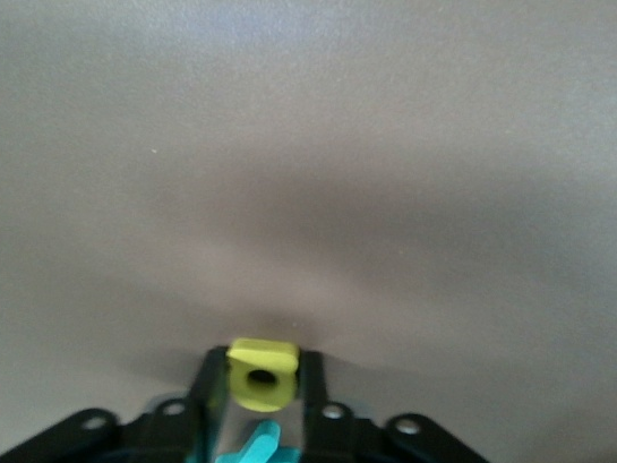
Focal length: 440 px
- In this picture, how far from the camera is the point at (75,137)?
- I'd say 13.8 centimetres.
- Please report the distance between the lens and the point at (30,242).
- It's about 15.0 centimetres away.
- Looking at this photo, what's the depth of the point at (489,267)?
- The depth is 14.3 centimetres.
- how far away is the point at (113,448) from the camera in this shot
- About 10.7 centimetres.
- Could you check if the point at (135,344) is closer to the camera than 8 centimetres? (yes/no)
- no
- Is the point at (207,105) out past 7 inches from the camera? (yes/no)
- no
